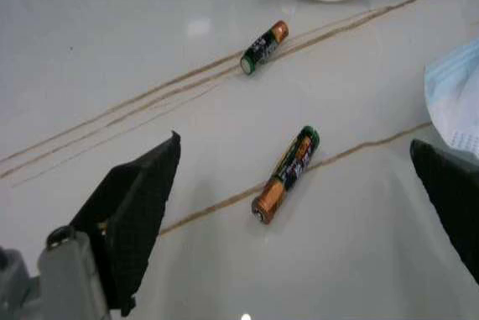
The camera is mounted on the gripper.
### I'm about to grab the battery. How wide is it?
1.1 cm

### How far from the camera would you say the battery is?
a) 26.5 cm b) 13.1 cm c) 53.6 cm d) 6.5 cm
b

